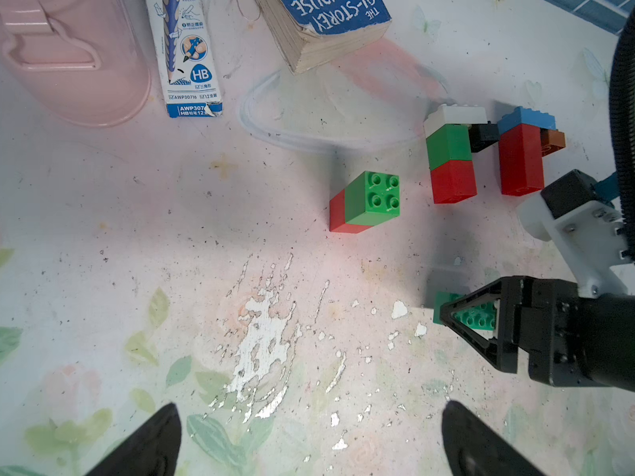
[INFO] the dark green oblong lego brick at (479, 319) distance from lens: 0.254m
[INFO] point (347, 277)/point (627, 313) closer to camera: Point (627, 313)
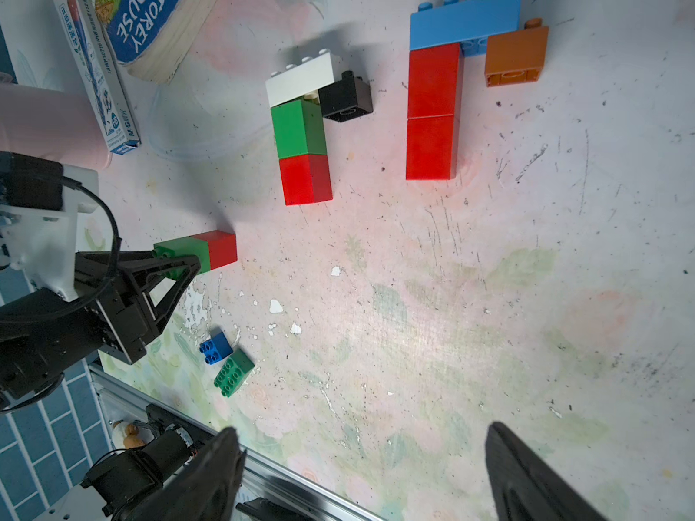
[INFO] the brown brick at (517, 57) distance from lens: 0.175m
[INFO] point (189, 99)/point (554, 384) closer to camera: Point (554, 384)
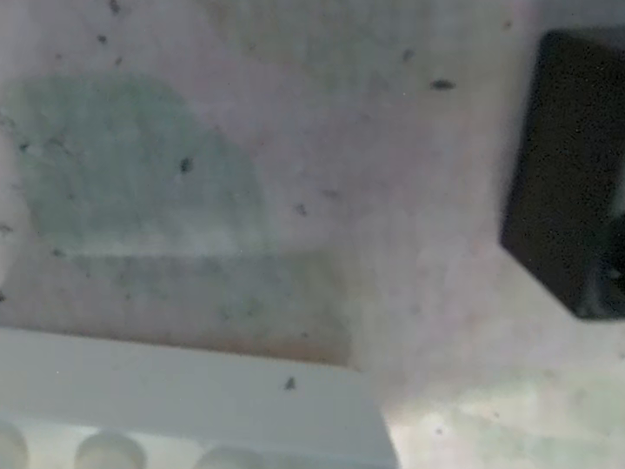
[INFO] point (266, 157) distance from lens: 0.088m
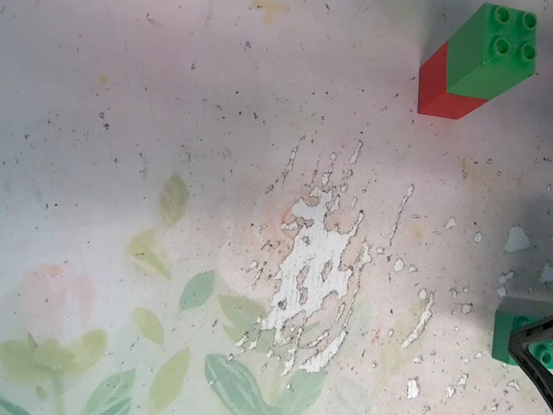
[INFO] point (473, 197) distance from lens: 0.274m
